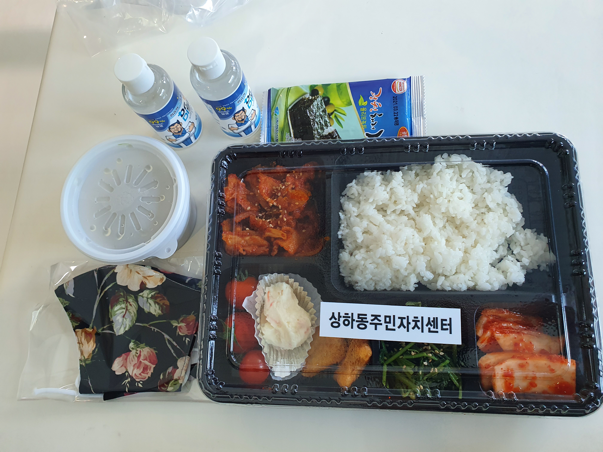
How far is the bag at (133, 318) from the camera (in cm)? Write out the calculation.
Edges: (30, 329), (197, 329)
Actual size ≈ 14.3 cm
Apparent size = 197 - 30 = 167 px
Focal length ≈ 450 px
Depth = focal length · actual size / apparent size = 450 · 14.3 / 167 = 38.5 cm
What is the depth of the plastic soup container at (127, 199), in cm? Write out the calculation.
Edges: (60, 203), (194, 203)
Actual size ≈ 11.5 cm
Apparent size = 194 - 60 = 134 px
Depth = focal length · actual size / apparent size = 450 · 11.5 / 134 = 38.6 cm
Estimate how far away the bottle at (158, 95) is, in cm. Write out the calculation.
Edges: (123, 55), (190, 145)
Actual size ≈ 9.3 cm
Apparent size = √((190 - 123)² + (145 - 55)²) = 112 px
Depth = focal length · actual size / apparent size = 450 · 9.3 / 112 = 37.4 cm
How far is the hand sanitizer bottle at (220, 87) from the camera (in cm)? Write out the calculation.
Edges: (197, 39), (246, 137)
Actual size ≈ 9.0 cm
Apparent size = √((246 - 197)² + (137 - 39)²) = 110 px
Depth = focal length · actual size / apparent size = 450 · 9.0 / 110 = 36.8 cm
